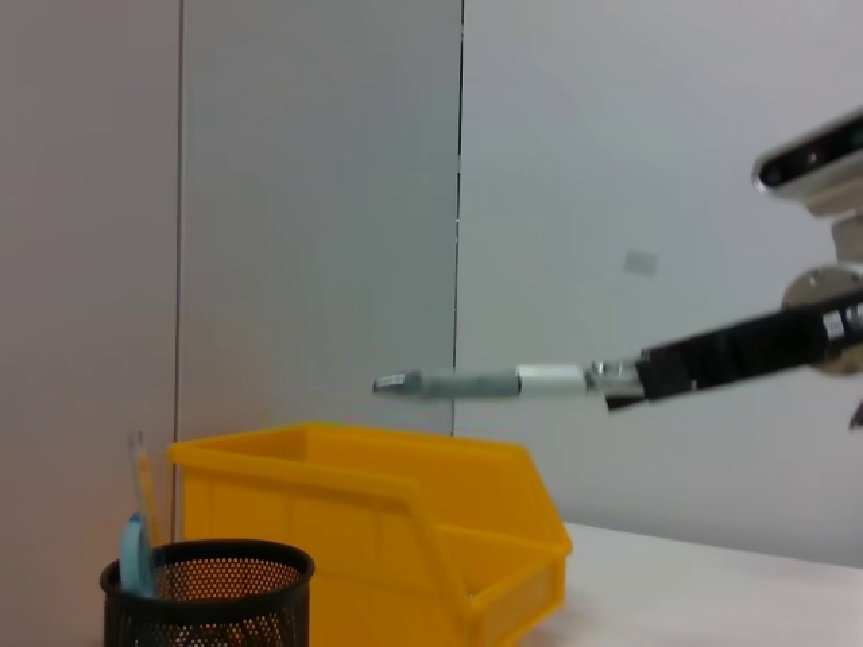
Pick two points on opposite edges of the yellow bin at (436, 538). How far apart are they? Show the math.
Actual span ≈ 24.1 cm
Edge pixels: (182, 535), (567, 535)
Span in pixels = 567 − 182 = 385 px
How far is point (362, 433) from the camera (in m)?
0.603
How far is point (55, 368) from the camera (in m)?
0.462
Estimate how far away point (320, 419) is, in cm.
68.2
